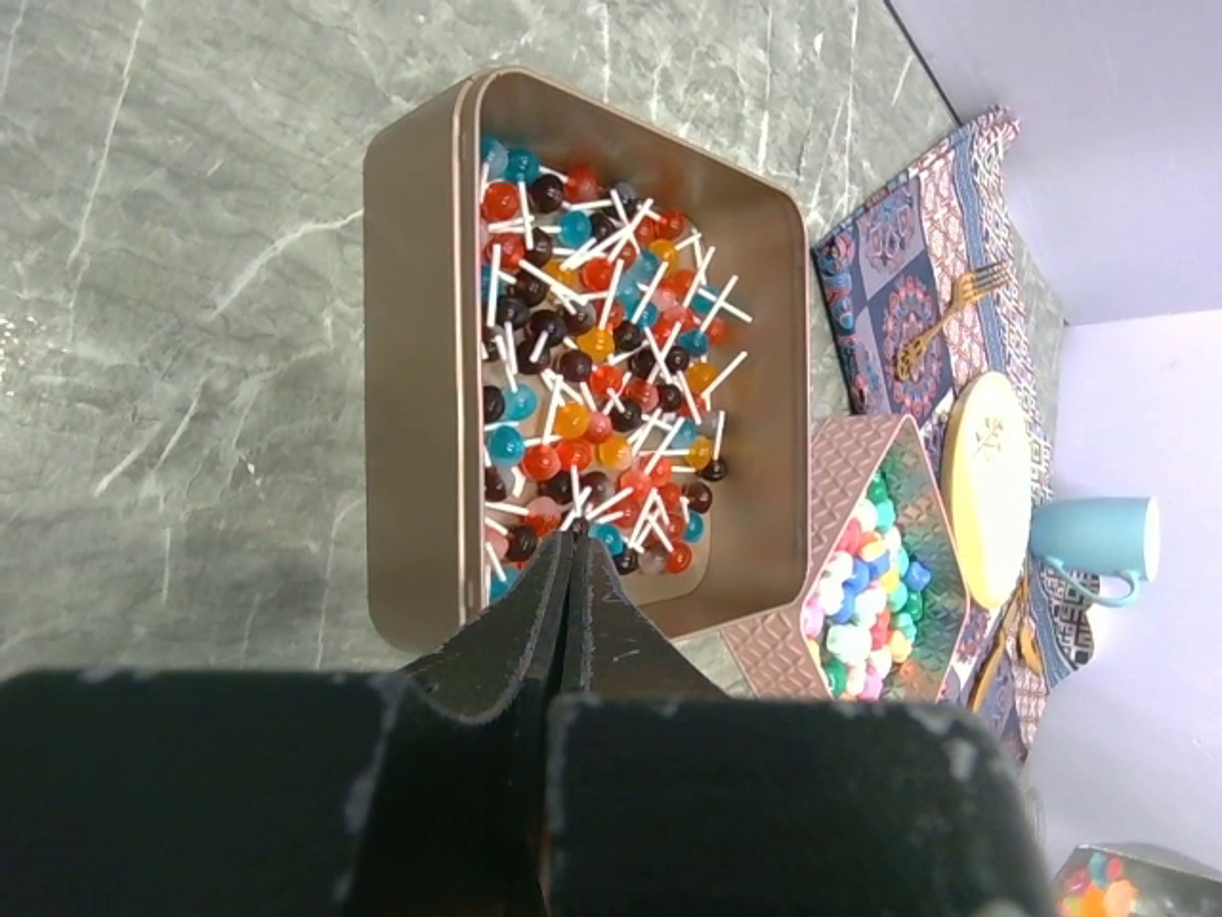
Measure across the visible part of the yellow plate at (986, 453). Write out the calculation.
True size ~ 20.4 cm
Opposite edges: (986, 373), (986, 608)
Size in pixels = 608 - 373 = 235 px
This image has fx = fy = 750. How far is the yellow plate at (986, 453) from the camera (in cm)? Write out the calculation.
Distance from the camera = focal length * true size / size in pixels = 750 * 20.4 / 235 = 65.1 cm
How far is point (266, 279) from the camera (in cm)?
22.2
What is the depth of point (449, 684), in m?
0.075
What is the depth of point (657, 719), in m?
0.033
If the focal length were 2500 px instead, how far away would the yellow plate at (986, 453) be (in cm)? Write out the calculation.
Distance from the camera = focal length * true size / size in pixels = 2500 * 20.4 / 235 = 217.0 cm
